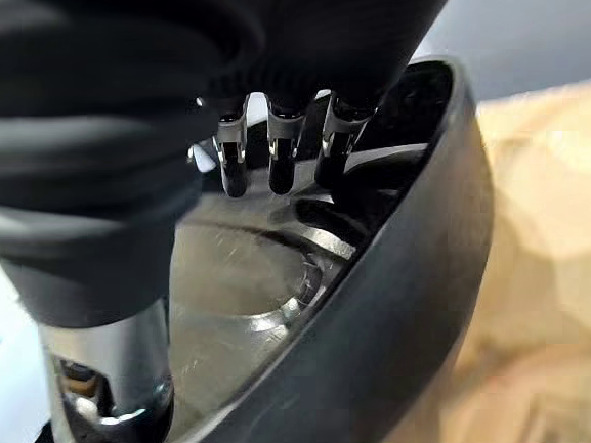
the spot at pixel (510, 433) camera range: 7.5 cm
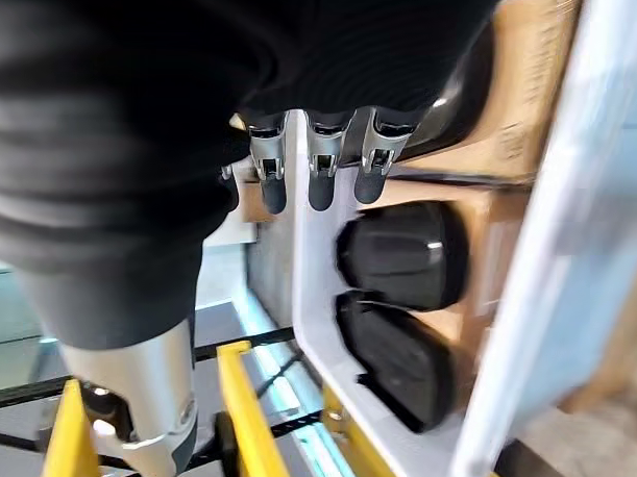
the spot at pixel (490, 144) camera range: 31.5 cm
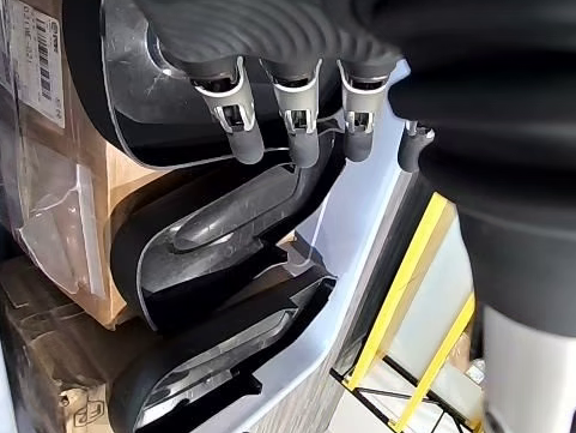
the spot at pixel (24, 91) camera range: 30.9 cm
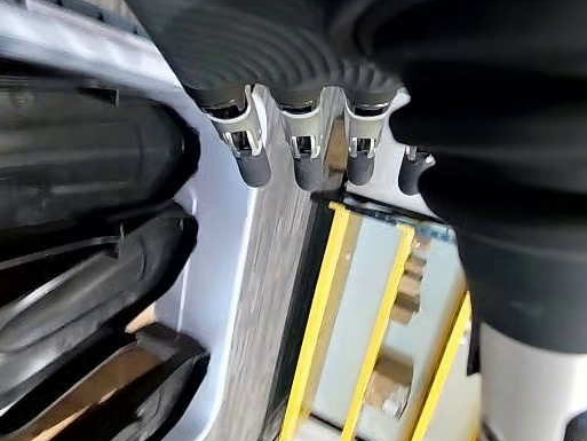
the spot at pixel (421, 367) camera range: 129.1 cm
